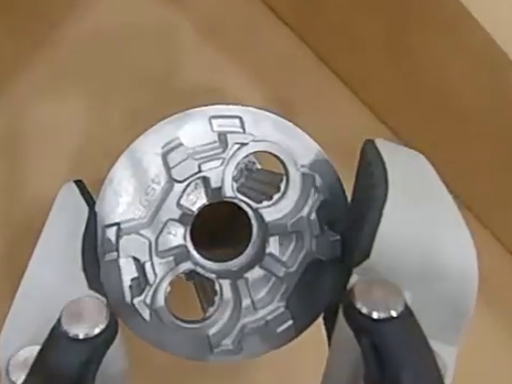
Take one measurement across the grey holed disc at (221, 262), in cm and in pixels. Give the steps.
Physical size ≈ 5.6 cm
Endpoints: (221, 106), (221, 359)
Size in the image = 359 - 106 = 253 px
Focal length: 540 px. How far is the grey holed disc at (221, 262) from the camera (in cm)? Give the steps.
Distance = focal length × physical size / size in the image = 540 × 5.6 / 253 = 12.0 cm
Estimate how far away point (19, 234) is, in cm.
16.8
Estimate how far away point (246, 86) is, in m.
0.179
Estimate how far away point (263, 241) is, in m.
0.116
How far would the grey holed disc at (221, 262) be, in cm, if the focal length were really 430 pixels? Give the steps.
Distance = focal length × physical size / size in the image = 430 × 5.6 / 253 = 9.5 cm
